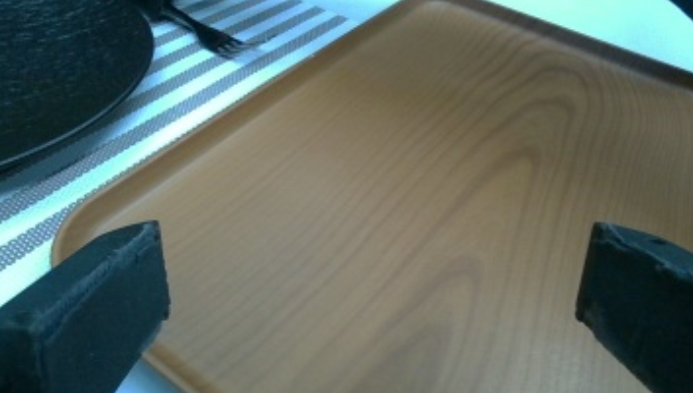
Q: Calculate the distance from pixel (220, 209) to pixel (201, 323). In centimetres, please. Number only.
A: 5.6
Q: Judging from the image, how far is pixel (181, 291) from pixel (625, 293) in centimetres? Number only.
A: 14.3
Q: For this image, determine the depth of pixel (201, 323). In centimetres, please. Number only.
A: 15.4
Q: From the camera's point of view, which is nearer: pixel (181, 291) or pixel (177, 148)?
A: pixel (181, 291)
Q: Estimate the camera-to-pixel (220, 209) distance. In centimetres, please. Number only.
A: 19.2
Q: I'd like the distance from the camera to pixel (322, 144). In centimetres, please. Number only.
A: 23.2
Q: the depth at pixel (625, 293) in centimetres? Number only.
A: 7.9
